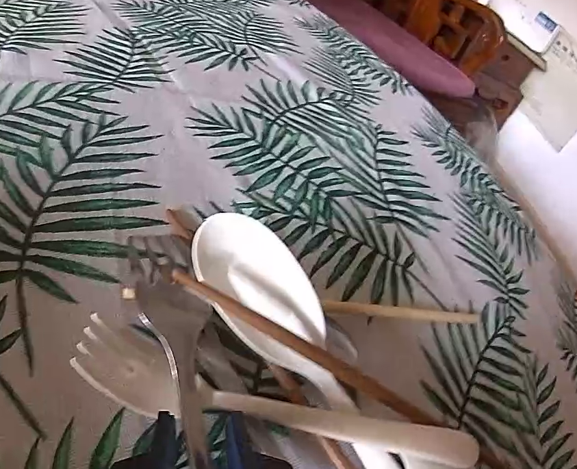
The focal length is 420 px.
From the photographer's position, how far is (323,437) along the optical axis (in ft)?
0.461

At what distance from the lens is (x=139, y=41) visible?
0.960 ft

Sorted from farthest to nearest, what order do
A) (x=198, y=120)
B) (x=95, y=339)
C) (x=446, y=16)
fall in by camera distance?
1. (x=446, y=16)
2. (x=198, y=120)
3. (x=95, y=339)

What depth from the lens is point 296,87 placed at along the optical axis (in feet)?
1.059

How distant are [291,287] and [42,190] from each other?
119 mm

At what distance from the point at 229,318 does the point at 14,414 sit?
0.266 feet

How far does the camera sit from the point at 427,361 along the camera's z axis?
192 millimetres

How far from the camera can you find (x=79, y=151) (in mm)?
189

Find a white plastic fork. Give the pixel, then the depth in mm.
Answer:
[126,376], 127 mm

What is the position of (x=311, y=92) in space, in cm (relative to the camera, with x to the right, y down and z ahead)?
(2.2, -11.4, 32.6)

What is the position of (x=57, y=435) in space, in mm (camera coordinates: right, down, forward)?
(-72, 62, 106)

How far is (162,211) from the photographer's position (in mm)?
184

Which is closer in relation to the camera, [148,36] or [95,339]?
[95,339]

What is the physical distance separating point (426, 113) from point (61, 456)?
1.398 feet

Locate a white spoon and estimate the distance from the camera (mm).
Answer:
(257, 272), 145 mm

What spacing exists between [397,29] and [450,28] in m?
0.188

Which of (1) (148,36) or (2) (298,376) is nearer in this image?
(2) (298,376)

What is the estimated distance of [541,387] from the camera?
0.223m

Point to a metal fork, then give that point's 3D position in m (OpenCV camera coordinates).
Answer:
[181, 334], at (-0.037, 0.034, 0.140)

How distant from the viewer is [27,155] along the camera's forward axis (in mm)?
174
